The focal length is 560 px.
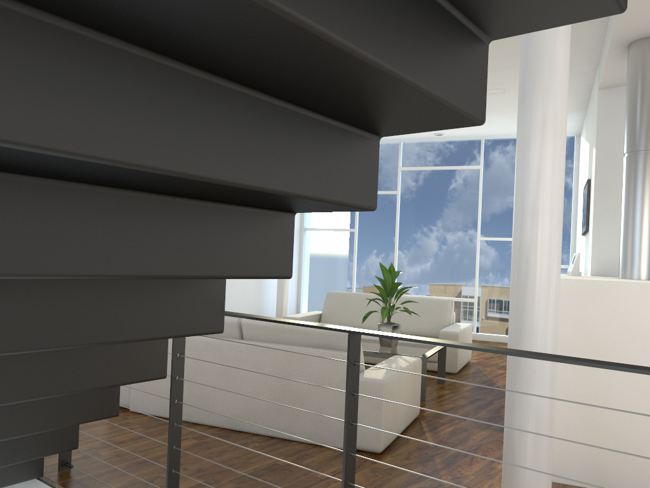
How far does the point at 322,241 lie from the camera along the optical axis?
7527mm

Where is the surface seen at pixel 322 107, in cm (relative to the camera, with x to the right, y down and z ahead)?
(0, -28, 104)

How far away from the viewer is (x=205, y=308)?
152 centimetres

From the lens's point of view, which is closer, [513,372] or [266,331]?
[513,372]

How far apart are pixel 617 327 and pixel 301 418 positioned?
56.6 inches

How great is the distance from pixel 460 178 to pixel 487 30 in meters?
5.99

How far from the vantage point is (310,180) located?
108cm

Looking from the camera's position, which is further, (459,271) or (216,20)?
(459,271)

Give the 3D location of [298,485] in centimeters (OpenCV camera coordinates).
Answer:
(-10, 88, 218)

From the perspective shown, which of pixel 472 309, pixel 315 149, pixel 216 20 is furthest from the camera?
pixel 472 309

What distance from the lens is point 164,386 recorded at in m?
2.99

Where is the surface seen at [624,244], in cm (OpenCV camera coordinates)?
(171, -8, 321)

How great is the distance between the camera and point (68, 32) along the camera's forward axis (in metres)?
0.70

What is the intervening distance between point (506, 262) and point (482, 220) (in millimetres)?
585

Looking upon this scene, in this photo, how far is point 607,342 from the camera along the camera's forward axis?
2269 mm

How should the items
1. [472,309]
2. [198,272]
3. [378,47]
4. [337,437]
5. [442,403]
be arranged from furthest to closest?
[472,309], [442,403], [337,437], [198,272], [378,47]

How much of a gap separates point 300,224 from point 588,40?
4.49 meters

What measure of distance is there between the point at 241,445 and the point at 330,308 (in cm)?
297

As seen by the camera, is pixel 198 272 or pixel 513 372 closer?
pixel 198 272

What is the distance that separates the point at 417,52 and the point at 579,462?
6.66ft

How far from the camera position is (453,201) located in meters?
6.90

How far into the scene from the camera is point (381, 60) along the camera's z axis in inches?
32.0

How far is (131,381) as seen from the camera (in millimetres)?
1624
